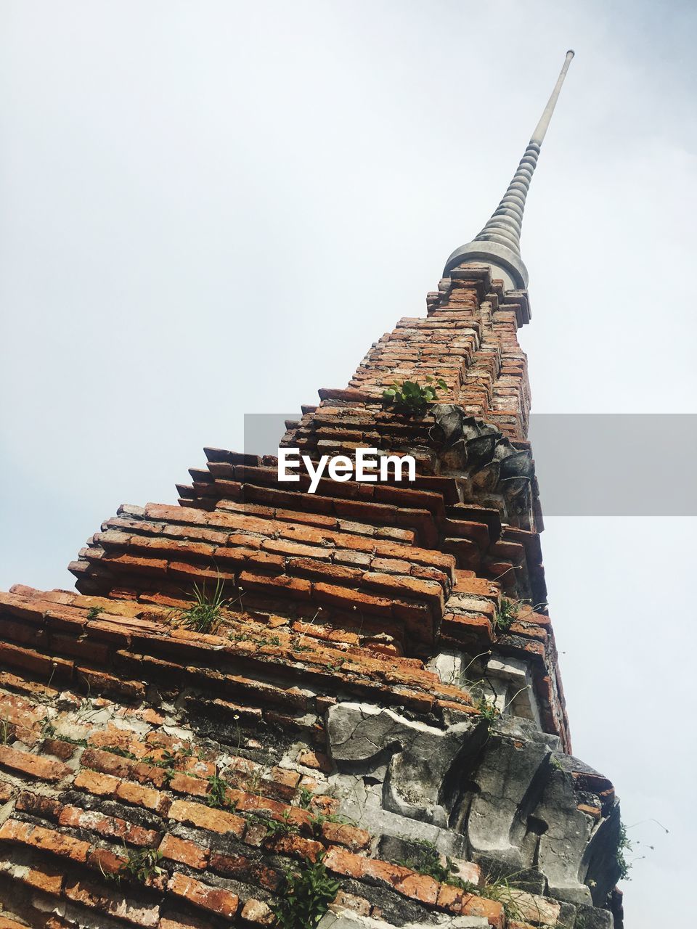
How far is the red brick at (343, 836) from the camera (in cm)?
223.6
